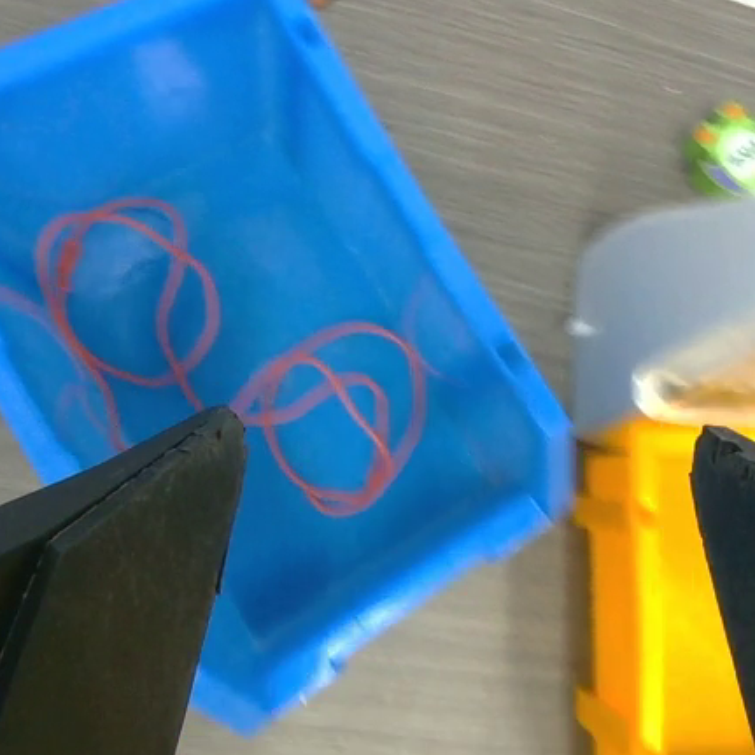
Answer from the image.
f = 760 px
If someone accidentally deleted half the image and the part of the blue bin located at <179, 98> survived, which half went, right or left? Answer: right
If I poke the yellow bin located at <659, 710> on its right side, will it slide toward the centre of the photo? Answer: yes
